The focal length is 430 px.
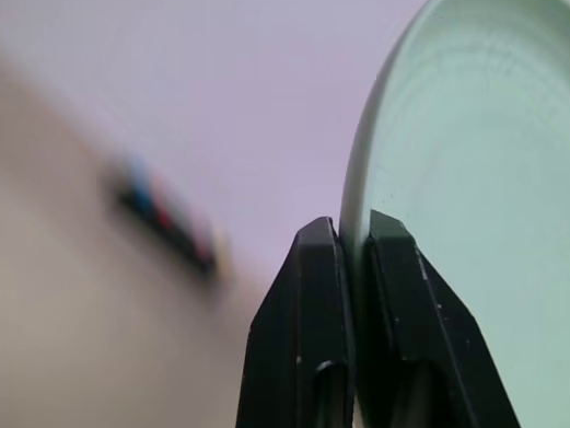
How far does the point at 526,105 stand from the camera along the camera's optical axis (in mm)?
153

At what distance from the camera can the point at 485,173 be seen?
14.0 centimetres

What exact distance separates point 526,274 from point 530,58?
7.9cm

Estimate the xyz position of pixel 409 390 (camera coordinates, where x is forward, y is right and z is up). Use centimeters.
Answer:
(6.1, 1.8, -2.5)

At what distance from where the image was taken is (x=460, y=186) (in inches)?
5.26

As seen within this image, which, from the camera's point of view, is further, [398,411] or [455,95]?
[455,95]

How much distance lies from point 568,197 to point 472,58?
0.071 metres

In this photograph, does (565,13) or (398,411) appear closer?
(398,411)

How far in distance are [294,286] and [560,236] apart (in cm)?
13.1

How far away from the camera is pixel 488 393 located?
0.058 m

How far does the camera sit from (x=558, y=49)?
15.9cm

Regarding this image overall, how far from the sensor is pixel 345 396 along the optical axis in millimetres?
62

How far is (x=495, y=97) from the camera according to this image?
0.144 m

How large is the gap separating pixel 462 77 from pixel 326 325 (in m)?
0.108

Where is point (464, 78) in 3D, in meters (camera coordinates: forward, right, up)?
(0.136, 0.058, 0.044)

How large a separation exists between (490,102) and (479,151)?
0.019 metres

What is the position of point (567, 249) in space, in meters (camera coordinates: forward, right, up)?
(0.156, 0.105, -0.013)

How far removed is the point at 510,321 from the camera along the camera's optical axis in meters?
0.132

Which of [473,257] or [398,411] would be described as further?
[473,257]

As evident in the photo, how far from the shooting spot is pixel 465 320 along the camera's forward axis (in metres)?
0.065
